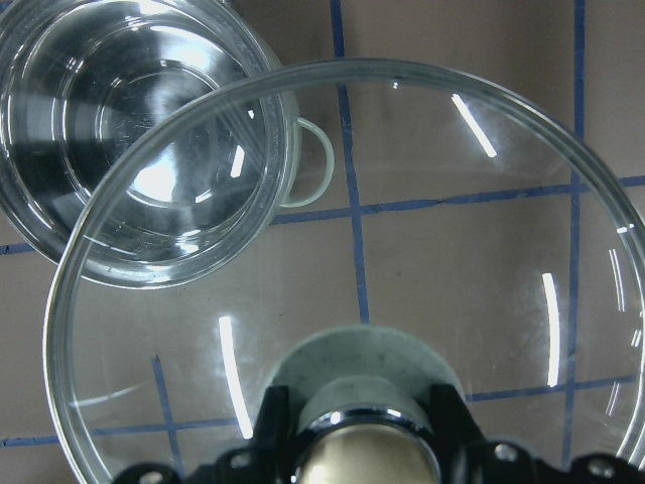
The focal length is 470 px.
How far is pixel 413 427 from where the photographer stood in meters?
0.127

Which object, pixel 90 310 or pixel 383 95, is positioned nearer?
pixel 383 95

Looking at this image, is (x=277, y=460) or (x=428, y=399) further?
(x=428, y=399)

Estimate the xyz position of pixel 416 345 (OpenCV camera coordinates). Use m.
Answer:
(0.028, 0.034, 0.151)

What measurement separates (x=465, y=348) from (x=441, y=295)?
0.071 m

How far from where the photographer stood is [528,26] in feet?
1.488

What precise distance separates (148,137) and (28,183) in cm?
27.1

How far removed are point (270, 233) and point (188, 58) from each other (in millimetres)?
188

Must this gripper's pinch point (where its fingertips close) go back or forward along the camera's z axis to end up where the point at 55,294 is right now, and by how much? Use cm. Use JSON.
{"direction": "forward", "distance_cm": 2.6}

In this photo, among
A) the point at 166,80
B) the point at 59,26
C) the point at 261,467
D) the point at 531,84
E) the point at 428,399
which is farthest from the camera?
the point at 531,84

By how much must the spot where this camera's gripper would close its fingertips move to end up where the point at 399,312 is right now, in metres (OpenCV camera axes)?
(0.069, 0.022, 0.364)

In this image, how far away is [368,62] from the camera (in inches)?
6.93

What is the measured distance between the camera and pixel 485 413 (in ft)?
1.812

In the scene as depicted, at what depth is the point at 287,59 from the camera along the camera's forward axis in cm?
46.0

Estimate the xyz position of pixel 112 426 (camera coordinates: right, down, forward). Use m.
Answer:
(-0.249, 0.215, 0.534)

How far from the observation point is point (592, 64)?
46.2 cm

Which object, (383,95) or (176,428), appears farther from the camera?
(176,428)

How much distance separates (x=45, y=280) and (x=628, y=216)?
0.547 meters

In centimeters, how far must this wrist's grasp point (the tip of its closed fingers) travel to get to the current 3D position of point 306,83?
12.3

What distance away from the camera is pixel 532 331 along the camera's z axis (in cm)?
52.8

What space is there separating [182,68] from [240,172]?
11.8 centimetres

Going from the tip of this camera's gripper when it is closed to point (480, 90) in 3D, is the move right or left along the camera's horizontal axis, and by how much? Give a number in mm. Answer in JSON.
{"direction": "right", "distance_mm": 47}

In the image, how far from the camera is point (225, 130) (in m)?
0.393

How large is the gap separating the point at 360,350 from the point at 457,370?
1.412 feet

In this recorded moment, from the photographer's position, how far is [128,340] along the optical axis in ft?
1.715

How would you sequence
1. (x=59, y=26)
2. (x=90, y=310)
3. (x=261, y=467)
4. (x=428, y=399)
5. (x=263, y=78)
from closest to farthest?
(x=261, y=467)
(x=428, y=399)
(x=263, y=78)
(x=59, y=26)
(x=90, y=310)

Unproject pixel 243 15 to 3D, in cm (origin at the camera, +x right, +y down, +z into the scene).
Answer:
(-8.3, -21.6, 45.0)
